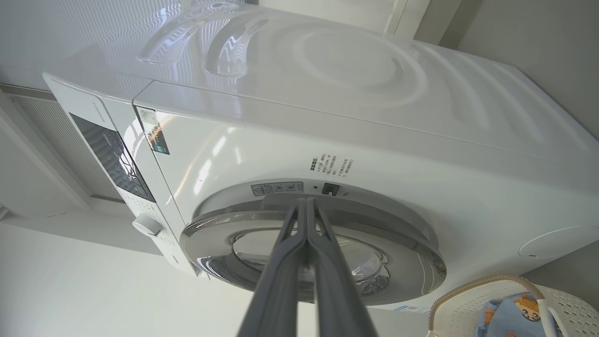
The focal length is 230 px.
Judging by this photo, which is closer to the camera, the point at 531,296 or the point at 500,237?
the point at 500,237

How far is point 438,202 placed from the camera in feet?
0.926

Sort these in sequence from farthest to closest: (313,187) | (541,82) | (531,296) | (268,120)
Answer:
(541,82), (531,296), (313,187), (268,120)

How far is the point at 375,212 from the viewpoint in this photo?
272mm

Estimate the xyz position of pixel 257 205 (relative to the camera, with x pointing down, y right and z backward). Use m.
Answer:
(0.044, -0.047, -0.276)

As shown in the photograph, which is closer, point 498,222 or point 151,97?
point 151,97

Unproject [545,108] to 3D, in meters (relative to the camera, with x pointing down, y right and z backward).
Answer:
(-0.112, 0.467, -0.412)

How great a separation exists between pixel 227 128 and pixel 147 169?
0.146 m

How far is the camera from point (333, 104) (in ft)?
0.953

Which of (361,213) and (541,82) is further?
(541,82)

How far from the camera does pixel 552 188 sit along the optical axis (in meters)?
0.258

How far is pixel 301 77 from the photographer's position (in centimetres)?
31.9

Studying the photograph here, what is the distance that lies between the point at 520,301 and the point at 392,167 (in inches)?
16.06

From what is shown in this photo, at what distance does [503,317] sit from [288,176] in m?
0.502

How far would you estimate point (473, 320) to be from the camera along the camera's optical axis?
49.3 cm

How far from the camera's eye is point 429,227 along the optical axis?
31.7 centimetres

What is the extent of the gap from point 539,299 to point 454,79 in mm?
367

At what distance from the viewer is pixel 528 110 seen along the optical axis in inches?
15.36

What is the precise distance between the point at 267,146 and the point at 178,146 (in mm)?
106

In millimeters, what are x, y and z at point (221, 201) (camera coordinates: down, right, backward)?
(43, -99, -304)

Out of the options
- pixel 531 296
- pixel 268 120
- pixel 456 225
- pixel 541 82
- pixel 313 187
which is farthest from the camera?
pixel 541 82

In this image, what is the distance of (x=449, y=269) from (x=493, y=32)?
2.273 ft

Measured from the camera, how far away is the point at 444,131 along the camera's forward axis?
0.960 feet
